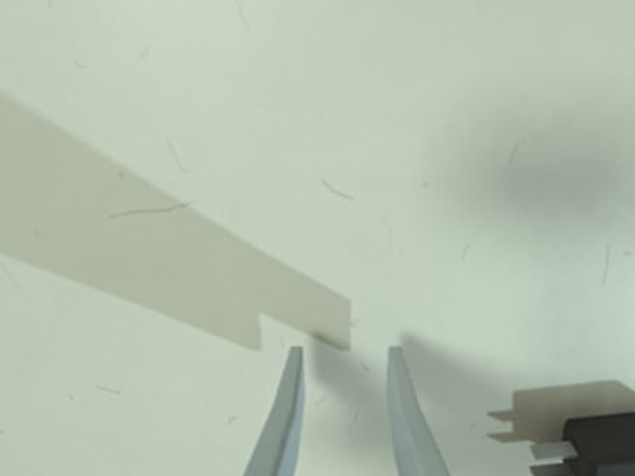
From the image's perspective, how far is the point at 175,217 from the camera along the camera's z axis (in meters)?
0.137

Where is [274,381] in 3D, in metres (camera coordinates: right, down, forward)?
(-0.017, 0.060, 0.163)

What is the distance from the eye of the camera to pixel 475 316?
0.145 meters

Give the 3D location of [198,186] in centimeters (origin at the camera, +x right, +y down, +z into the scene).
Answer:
(-3.9, -1.7, 13.2)

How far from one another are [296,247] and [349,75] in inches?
2.31

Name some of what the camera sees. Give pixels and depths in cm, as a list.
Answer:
- plug [622, 456]: 14.2 cm

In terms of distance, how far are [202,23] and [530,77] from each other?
9.6cm

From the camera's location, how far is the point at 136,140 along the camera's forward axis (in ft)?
0.417

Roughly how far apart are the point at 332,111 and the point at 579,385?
0.147 metres

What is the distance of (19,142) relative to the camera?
13.0 centimetres

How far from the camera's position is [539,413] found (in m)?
0.162

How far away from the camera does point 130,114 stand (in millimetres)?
124

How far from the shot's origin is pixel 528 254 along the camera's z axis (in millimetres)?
134

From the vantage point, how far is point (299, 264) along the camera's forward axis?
0.463ft
